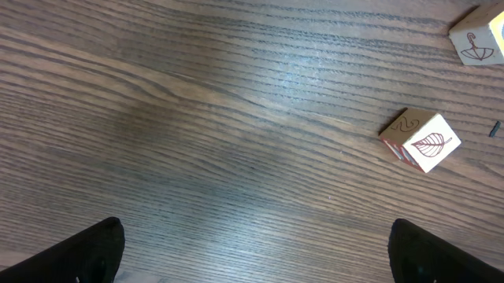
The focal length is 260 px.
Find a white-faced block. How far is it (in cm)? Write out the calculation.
Location: (420, 138)
Edges: (400, 115), (441, 161)
Apparent size = sqrt((441 - 400)^2 + (161 - 115)^2) = 62 px
Real size: about 4.0 cm
Distance from the camera = focal length * real size / apparent size = 260 * 4.0 / 62 = 16.8 cm
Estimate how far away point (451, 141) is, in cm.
16.7
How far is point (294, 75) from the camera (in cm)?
17.9
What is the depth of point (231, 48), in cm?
17.1
